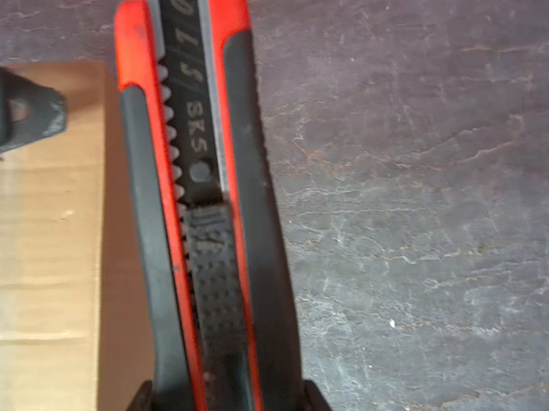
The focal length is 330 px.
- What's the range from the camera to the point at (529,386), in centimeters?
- about 30.3 cm
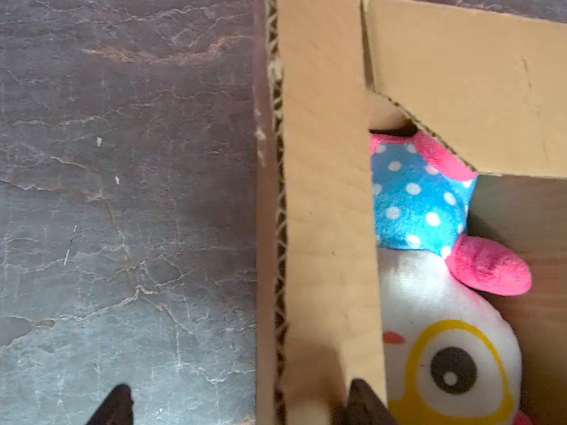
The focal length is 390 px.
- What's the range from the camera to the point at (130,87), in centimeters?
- about 27.6 cm
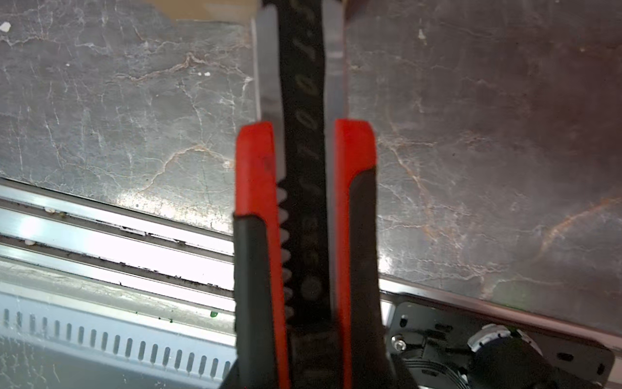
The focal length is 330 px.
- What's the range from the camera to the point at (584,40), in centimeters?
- about 25.4 cm
